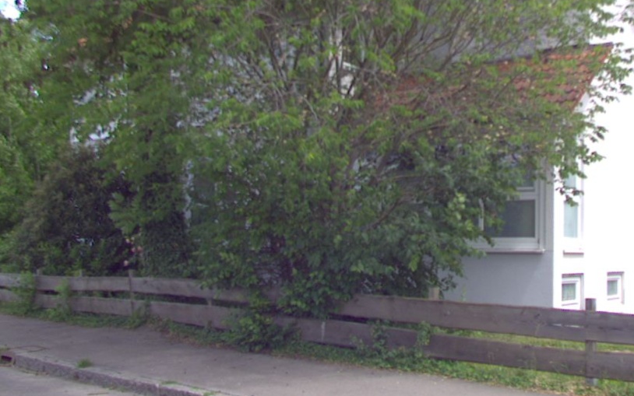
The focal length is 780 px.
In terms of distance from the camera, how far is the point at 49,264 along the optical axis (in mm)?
16877

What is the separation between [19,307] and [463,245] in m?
11.5

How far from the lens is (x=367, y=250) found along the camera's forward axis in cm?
934

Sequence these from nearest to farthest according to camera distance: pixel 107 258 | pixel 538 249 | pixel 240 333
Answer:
pixel 240 333 → pixel 538 249 → pixel 107 258

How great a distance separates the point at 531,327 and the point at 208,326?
5.46 meters

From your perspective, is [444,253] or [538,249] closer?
[444,253]

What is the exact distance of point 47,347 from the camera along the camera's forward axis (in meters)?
11.0

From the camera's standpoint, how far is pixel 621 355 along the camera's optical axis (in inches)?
378

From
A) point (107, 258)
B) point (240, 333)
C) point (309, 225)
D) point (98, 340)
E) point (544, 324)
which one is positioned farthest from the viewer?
point (107, 258)

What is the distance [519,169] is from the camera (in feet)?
33.0

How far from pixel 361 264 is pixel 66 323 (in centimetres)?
711

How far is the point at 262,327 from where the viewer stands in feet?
34.4

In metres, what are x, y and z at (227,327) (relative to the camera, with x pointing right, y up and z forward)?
(-1.28, -1.85, 11.43)

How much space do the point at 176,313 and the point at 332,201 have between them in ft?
11.1

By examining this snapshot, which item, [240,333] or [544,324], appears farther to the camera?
[240,333]

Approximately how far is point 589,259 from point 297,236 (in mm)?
6499

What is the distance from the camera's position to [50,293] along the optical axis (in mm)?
16879

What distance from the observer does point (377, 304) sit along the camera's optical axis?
360 inches

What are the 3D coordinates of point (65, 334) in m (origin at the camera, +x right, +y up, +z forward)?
(-3.83, -2.06, 12.21)

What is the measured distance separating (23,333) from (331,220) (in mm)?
5413

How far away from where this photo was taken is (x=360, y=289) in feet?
31.1

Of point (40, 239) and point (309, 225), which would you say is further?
point (40, 239)

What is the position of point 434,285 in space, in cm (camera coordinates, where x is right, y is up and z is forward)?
(133, -95, 865)
